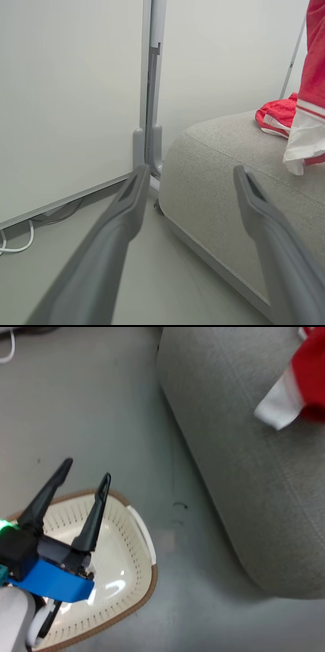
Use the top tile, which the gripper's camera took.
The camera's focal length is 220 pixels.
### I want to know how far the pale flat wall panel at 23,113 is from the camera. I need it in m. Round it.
about 0.52 meters

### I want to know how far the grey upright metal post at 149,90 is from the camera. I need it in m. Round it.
about 0.71 meters

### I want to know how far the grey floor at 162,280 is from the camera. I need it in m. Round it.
about 0.55 meters

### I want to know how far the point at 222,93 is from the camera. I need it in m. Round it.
about 0.96 meters

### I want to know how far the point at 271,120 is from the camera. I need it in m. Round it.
about 0.43 meters

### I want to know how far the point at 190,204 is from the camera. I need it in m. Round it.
about 0.48 meters

